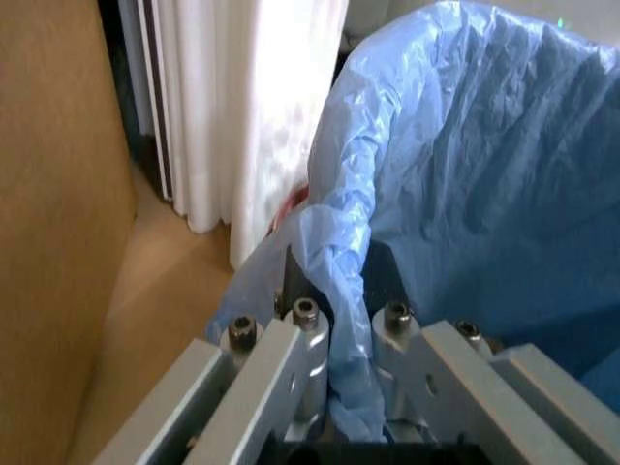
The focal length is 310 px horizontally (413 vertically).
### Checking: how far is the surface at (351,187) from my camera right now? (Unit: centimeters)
9.0 centimeters

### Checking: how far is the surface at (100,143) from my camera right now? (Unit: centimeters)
33.6 centimeters

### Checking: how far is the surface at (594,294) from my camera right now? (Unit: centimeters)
18.3 centimeters

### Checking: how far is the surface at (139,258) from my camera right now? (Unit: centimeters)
44.8 centimeters

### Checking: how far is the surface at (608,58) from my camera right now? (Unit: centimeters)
14.8 centimeters

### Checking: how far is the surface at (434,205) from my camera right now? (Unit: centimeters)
20.9 centimeters

